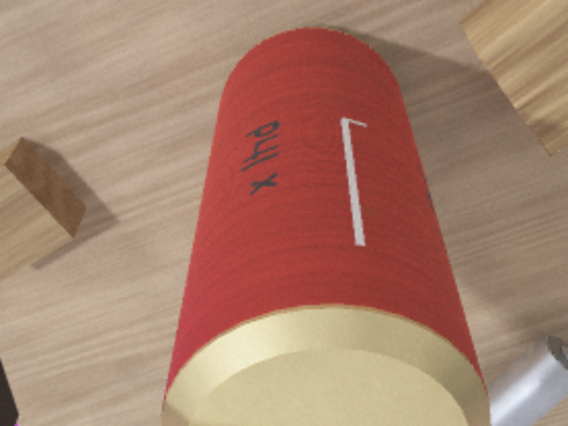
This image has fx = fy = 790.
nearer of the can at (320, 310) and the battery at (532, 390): the can
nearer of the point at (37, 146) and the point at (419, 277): the point at (419, 277)
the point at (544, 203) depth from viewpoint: 9.8 in
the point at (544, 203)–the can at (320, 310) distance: 6.3 in
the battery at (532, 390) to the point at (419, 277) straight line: 6.4 in
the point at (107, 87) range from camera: 9.2 in
